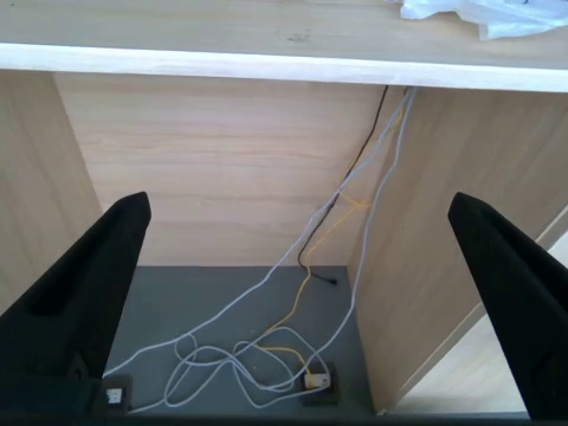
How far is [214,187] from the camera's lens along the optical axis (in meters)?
1.01

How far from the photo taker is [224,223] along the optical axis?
1.11 metres

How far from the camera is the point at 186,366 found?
1.04m

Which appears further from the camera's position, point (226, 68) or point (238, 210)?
point (238, 210)

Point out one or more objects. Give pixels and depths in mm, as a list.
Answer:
- grey floor [192, 295]: 1169 mm

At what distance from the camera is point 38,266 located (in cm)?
75.7

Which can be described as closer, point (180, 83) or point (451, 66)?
point (451, 66)

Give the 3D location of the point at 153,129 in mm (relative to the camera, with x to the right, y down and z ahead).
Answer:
(-295, -186, 874)

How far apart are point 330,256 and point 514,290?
115.0 cm

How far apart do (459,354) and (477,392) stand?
0.768 ft

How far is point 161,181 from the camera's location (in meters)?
0.99

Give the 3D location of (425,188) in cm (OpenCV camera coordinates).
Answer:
(27.5, -4.6, 77.0)

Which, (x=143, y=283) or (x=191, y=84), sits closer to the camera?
(x=191, y=84)

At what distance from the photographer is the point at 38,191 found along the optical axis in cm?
74.0

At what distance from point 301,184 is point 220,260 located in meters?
0.40

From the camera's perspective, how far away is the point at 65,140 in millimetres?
832

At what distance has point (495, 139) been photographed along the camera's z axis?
577 millimetres

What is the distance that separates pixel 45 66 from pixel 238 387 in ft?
3.07
